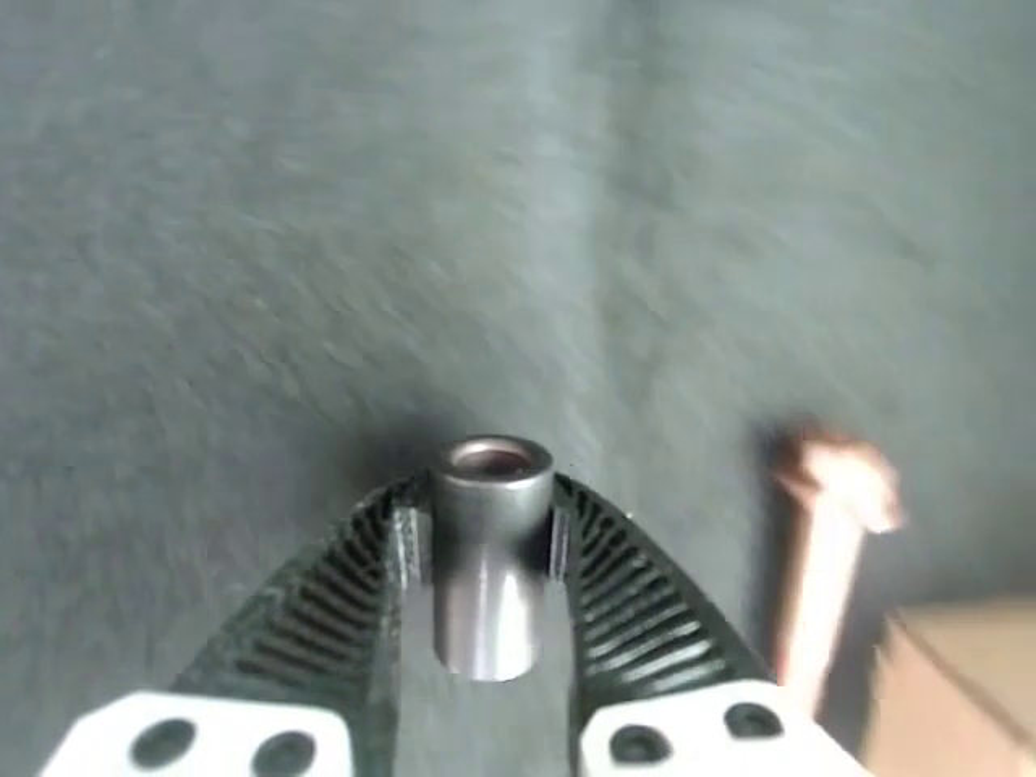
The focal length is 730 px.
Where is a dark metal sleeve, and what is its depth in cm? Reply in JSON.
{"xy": [489, 559], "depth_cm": 12.1}
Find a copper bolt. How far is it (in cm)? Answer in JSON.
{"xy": [826, 551], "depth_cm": 17.7}
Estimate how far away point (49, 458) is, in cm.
13.5
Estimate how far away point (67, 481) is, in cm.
13.7
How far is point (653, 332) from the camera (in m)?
0.15
